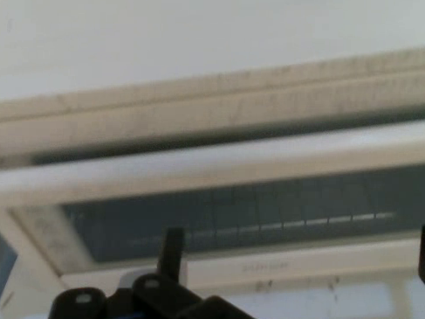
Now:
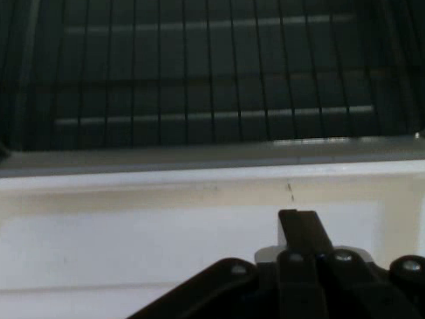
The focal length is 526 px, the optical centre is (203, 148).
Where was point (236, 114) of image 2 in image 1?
[281, 221]
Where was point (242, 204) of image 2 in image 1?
[294, 302]
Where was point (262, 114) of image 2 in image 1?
[303, 220]
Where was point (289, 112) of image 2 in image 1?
[327, 217]
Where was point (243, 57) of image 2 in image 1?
hidden
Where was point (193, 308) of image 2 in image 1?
on the gripper
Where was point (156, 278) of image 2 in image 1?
out of view
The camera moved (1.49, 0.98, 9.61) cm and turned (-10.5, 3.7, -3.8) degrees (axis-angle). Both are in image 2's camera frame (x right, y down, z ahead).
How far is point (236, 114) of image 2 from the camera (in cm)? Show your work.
Match in image 1: (281, 221)
Lens distortion: small
Without the rotation = (281, 221) rotated by (10.5, -3.7, 3.8) degrees = (244, 128)
Parallax in y = 128 − 114 = 14 px
Pixels from centre = 128 − 148 = -20 px
Depth = (focal length × move down − pixels from centre × move ahead) / parallax = (526 × 0.98 − (-20) × 9.61) / 14 = (515.48 − (-192.2)) / 14 = 707.68 / 14 = 50.5 cm
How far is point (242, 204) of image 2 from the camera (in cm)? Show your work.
Match in image 1: (294, 302)
Lens distortion: small
Without the rotation = (294, 302) rotated by (10.5, -3.7, 3.8) degrees = (250, 205)
Parallax in x = 250 − 242 = 8 px, too small to triangulate
Depth by eye ≈ 46.8 cm
